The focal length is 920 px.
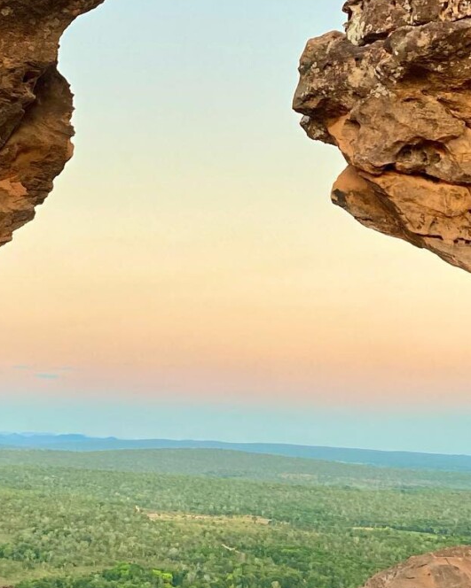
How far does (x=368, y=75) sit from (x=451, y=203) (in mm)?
1516

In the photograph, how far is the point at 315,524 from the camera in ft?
118

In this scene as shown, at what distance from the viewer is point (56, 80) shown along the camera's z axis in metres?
11.4

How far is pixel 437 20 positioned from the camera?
8.01 meters

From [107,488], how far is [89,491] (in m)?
4.71

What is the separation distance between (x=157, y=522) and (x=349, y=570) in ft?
35.4

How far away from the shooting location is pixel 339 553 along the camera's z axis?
25.9m

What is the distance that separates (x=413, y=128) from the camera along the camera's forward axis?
865cm

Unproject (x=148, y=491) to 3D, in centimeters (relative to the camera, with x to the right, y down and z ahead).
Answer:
(-484, 1066, 5224)

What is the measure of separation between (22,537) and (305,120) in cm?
1656

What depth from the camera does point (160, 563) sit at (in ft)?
70.3

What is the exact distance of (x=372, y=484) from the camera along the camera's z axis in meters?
83.4

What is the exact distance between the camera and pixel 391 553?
2684cm

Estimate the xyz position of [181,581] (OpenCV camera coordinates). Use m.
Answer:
(-1.09, 5.53, 18.90)

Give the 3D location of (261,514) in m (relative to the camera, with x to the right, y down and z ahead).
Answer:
(1.00, 9.01, 40.04)

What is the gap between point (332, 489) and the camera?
6387 cm
